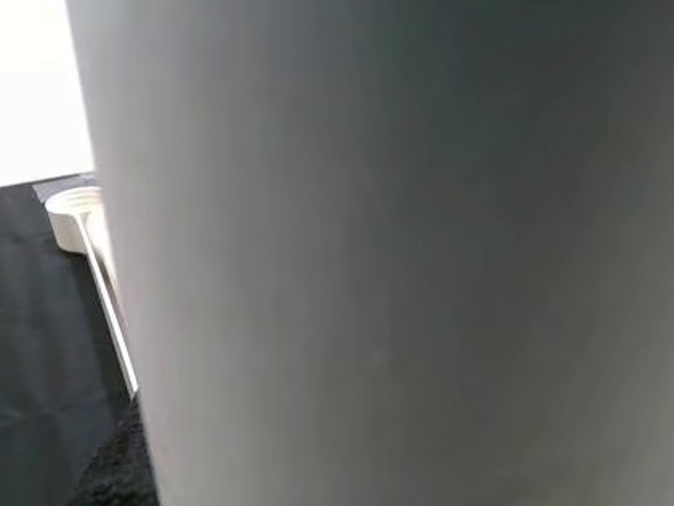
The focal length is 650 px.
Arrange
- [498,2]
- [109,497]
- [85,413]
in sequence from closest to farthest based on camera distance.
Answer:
[498,2] → [109,497] → [85,413]

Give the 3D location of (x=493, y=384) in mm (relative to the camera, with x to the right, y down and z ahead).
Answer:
(12, 10, 49)

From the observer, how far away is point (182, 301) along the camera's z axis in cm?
5.4

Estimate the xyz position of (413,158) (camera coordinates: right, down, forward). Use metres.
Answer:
(0.005, -0.006, 0.044)

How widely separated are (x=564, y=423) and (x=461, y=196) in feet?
0.068

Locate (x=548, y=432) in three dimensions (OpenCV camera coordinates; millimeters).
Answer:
(17, 14, 51)

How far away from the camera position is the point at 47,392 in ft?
1.275

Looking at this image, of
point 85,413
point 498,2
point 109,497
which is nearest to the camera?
point 498,2

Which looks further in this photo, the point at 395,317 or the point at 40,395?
the point at 40,395

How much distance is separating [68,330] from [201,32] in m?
0.463

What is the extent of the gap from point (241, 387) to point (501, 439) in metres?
0.021

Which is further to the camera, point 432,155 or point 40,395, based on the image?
point 40,395

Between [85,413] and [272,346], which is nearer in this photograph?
[272,346]

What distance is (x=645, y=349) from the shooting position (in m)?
0.049

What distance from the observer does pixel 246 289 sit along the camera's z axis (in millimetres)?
50

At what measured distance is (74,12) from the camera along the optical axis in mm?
54

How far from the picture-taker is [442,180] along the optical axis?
0.044 metres

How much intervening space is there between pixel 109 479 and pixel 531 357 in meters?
0.045

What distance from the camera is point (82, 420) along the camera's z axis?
363mm

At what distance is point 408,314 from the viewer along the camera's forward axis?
0.156 ft

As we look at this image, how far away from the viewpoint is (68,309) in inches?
19.36

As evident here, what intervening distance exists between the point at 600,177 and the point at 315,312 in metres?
0.022
